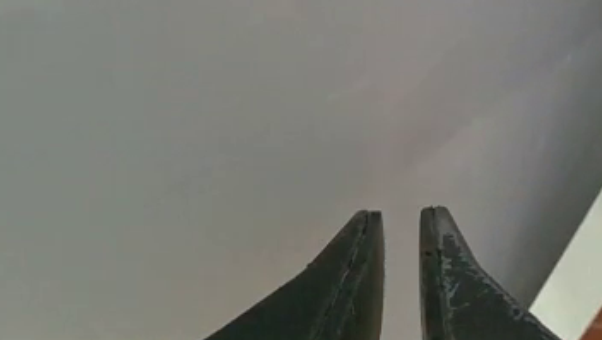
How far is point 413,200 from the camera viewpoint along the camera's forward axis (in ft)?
0.558

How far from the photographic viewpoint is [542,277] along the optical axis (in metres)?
0.213

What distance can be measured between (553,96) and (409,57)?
5.1 cm

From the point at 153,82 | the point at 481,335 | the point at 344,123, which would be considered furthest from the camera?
the point at 344,123

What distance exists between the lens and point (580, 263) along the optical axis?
0.193 meters

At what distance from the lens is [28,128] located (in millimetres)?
111

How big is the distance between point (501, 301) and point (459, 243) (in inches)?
1.04

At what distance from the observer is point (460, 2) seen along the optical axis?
0.138 meters

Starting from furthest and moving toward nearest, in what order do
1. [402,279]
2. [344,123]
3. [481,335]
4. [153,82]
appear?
[402,279]
[344,123]
[153,82]
[481,335]

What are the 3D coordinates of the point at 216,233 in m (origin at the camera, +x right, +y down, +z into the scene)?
(-0.015, 0.011, 0.143)

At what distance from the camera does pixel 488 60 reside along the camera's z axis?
15.2 centimetres

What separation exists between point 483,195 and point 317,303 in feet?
0.325

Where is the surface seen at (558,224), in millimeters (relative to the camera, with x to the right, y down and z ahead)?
(72, 16, 199)

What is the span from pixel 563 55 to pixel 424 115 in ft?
0.130

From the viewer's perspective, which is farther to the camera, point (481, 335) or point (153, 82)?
point (153, 82)

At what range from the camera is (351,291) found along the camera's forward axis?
10.0cm

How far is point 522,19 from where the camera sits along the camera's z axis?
0.491ft

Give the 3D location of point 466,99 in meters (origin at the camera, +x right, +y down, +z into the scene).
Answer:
(0.036, -0.015, 0.157)

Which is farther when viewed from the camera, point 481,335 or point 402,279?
point 402,279

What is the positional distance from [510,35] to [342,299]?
0.263 ft

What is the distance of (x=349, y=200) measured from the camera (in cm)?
15.8

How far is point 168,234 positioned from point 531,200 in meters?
0.102
